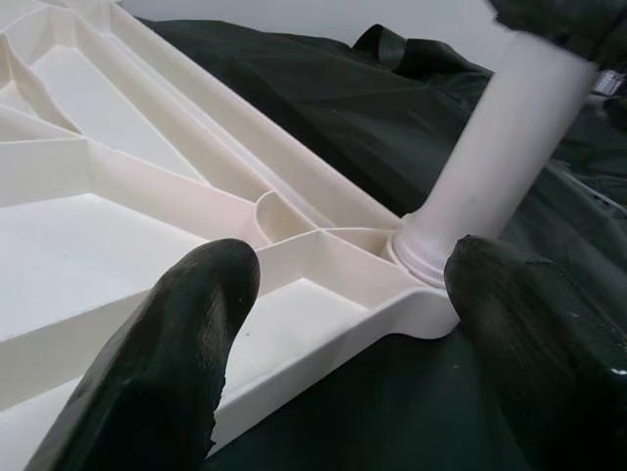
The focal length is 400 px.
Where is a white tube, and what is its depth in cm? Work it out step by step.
Position in the image: (532, 100)
Edges: (421, 279), (562, 49)
Size in the image = sqrt((562 - 421)**2 + (279 - 49)**2) = 270 px
Real size ~ 10.9 cm
Distance = focal length * real size / size in the image = 400 * 10.9 / 270 = 16.1 cm
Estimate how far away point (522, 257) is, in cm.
7.8
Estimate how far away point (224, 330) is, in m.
0.08
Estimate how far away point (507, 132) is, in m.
0.16
